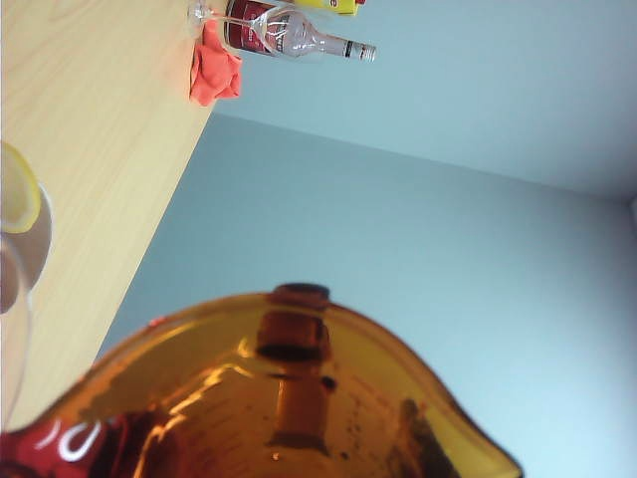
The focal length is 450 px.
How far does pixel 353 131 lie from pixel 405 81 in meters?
0.422

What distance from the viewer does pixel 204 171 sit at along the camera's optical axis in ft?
7.533

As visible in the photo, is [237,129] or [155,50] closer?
[155,50]

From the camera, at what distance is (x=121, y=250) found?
0.615 meters

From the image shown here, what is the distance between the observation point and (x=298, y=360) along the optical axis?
0.084 meters

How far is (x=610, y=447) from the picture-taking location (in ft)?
5.648

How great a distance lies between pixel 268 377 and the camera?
0.085m

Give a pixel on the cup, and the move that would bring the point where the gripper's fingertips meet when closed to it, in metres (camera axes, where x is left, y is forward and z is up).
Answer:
[279,398], offset (0.000, -0.008, 0.006)

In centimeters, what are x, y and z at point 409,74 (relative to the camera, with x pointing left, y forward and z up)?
(-39.4, 209.8, 75.5)

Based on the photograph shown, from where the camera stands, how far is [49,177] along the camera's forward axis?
1.383 ft

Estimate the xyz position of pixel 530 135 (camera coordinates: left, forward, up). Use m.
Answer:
(-1.018, 2.239, 0.500)

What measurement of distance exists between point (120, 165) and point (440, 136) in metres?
2.036

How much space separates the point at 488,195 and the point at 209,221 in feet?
4.727

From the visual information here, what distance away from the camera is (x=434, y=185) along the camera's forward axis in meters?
2.410

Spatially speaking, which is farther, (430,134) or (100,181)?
(430,134)

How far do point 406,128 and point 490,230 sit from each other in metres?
0.671

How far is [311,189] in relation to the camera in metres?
2.310

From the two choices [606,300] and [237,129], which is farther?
[237,129]
